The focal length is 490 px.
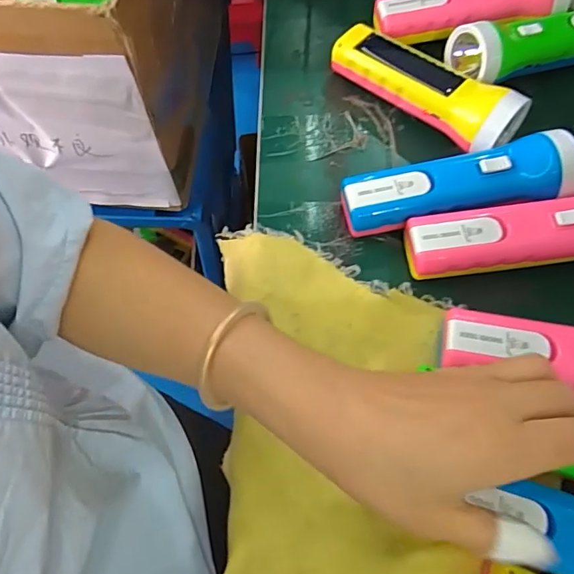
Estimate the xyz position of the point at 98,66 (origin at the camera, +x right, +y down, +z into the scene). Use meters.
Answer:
(-0.153, -0.179, 0.390)

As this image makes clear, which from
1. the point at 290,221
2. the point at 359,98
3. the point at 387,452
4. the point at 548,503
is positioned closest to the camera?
the point at 387,452

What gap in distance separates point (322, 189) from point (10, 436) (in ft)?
0.880

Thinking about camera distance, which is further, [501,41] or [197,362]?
[501,41]

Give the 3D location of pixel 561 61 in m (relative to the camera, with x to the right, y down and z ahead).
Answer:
(0.232, -0.191, 0.417)

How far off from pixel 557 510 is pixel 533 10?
1.301 feet

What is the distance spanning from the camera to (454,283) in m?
0.354

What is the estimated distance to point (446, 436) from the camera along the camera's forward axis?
8.19 inches

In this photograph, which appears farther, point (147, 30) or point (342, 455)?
point (147, 30)

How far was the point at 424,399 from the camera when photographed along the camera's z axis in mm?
220

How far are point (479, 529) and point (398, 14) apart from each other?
400mm

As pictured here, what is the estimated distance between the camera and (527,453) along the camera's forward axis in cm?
20.7

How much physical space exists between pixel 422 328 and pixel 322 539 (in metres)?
0.148

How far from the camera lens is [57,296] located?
0.881 feet

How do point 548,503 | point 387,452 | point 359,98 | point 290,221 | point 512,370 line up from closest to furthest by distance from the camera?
point 387,452 → point 512,370 → point 548,503 → point 290,221 → point 359,98

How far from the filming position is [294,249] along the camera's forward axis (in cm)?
36.5

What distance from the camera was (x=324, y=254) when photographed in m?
0.363

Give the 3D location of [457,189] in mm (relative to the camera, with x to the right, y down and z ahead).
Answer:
(120, -68, 346)

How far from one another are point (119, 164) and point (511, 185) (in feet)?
1.214

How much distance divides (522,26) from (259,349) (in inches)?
13.81

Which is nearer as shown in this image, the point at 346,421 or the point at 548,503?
the point at 346,421

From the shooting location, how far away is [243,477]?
11.91 inches

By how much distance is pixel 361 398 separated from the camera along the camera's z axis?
0.222 meters
